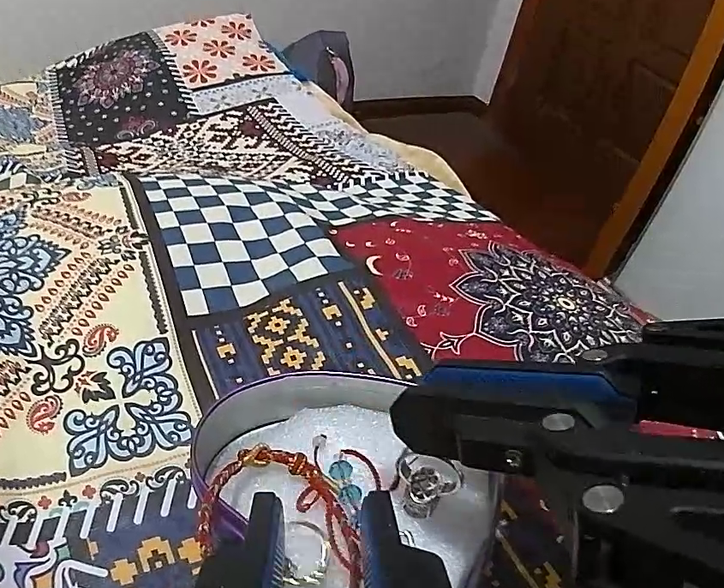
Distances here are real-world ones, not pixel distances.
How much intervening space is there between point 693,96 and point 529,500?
1047mm

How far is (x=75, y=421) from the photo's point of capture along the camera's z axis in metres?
0.175

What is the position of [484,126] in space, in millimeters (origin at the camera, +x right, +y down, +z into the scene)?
(511, -709, 2091)

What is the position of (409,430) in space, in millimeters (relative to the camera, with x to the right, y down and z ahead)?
(13, 36, 135)

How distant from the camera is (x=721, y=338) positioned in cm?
11.7

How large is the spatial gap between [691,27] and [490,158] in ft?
2.979

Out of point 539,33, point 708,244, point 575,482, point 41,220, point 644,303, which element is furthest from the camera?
point 539,33

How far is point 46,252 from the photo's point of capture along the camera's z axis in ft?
0.727

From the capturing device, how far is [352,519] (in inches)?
5.89

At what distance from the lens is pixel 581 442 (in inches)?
3.52

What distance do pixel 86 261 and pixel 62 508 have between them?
11.9cm

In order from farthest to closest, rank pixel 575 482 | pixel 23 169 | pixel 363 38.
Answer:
pixel 363 38 > pixel 23 169 > pixel 575 482

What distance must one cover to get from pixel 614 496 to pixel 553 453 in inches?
0.79

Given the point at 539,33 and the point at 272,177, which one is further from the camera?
the point at 539,33

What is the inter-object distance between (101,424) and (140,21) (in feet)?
4.244

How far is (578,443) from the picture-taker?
0.090 m

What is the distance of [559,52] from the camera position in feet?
5.619

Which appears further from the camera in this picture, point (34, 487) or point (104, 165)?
point (104, 165)

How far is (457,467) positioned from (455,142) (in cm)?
189.4

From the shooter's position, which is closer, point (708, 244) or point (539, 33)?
point (708, 244)

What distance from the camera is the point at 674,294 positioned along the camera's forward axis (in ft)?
3.463

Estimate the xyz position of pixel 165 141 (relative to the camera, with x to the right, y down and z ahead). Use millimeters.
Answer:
(-196, -162, 499)

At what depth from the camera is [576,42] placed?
1.639m
